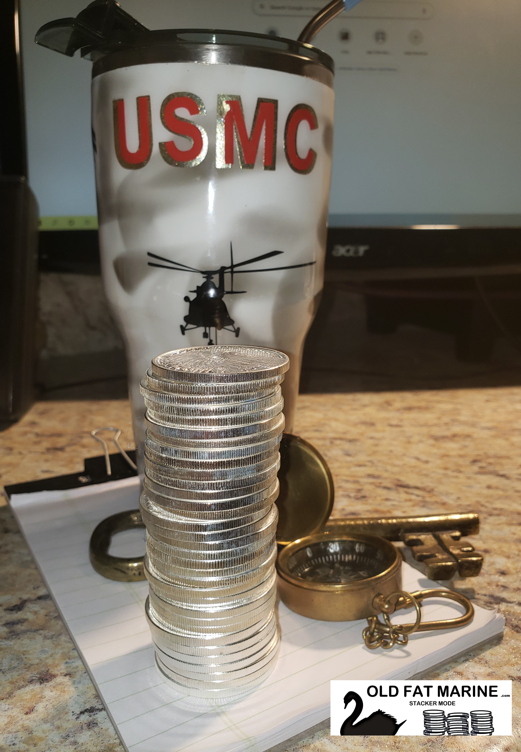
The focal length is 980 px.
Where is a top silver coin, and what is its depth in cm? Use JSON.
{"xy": [219, 364], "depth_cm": 29.0}
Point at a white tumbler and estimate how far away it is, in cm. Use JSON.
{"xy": [213, 192], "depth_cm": 34.9}
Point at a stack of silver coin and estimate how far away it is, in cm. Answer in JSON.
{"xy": [212, 513], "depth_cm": 28.0}
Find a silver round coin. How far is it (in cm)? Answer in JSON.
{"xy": [213, 405], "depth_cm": 27.6}
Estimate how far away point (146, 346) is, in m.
0.38
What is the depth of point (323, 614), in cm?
31.8
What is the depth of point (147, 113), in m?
0.34
